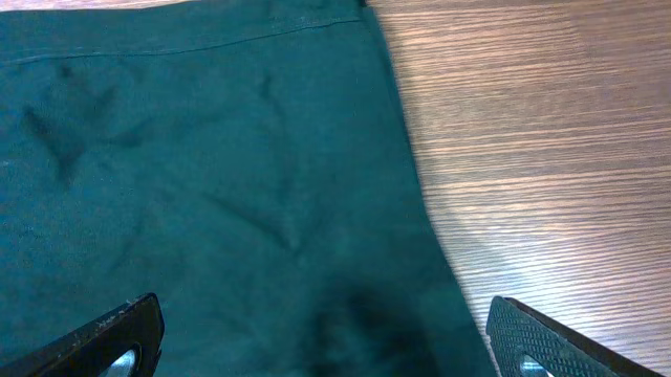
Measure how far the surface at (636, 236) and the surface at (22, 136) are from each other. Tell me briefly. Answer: Just about 0.377 meters.
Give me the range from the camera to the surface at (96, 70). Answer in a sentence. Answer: The depth is 0.230 meters.
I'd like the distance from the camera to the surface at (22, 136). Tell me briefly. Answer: 0.219 meters from the camera.
